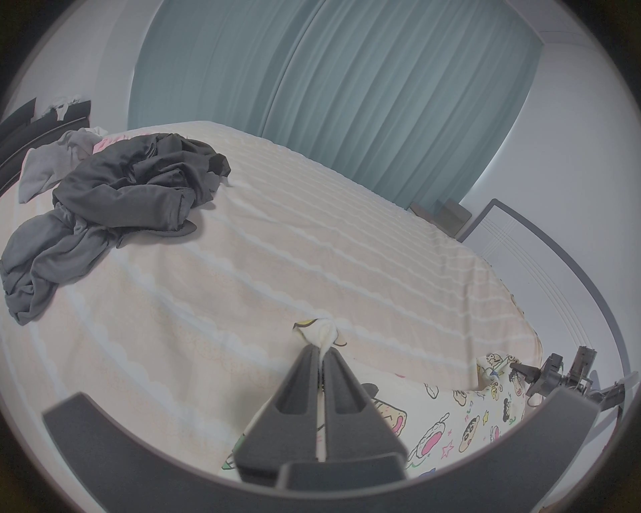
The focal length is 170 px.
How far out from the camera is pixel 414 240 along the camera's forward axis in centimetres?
62.9

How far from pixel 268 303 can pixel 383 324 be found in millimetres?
174

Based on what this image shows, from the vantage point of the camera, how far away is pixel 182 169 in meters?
0.210

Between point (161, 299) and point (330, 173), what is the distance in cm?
88.0

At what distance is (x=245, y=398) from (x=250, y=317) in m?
0.082

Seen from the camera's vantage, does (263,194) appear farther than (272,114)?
No

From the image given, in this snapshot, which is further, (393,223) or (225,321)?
(393,223)

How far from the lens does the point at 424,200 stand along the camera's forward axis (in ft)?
4.277

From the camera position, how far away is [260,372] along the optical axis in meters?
0.139

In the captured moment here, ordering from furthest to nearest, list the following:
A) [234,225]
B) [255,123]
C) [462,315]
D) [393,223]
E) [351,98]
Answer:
[255,123] → [351,98] → [393,223] → [462,315] → [234,225]

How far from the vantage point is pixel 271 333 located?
173 millimetres

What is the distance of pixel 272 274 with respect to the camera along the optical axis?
0.764 feet

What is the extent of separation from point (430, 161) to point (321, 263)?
139.4cm

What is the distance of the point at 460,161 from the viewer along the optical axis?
1.042 m

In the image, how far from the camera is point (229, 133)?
740 mm

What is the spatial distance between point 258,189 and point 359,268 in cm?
30.0

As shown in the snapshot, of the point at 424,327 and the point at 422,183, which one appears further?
the point at 422,183

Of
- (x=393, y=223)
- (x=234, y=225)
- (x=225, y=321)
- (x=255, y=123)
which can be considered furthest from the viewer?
(x=255, y=123)

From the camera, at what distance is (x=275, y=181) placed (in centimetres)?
47.6

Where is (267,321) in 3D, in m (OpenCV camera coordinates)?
(-0.058, 0.072, 0.181)

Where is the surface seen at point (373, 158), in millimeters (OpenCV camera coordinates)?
(393, -722, 1145)

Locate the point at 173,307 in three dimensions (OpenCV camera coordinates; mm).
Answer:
(-149, 52, 141)

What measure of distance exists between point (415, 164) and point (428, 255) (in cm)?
95.3
